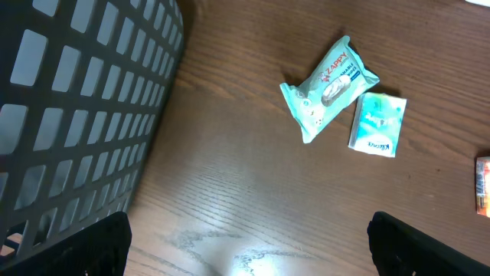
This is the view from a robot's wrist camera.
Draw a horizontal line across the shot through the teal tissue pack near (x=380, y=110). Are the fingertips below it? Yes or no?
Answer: Yes.
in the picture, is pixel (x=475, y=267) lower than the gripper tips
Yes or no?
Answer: Yes.
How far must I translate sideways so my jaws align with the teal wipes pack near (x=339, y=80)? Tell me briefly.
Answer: It comes to 0.110 m to the right.
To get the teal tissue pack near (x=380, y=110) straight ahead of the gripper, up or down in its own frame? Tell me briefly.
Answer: Go down.
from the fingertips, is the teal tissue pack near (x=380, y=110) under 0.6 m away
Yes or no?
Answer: Yes
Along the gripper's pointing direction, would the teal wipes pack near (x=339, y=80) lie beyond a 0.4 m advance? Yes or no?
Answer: No
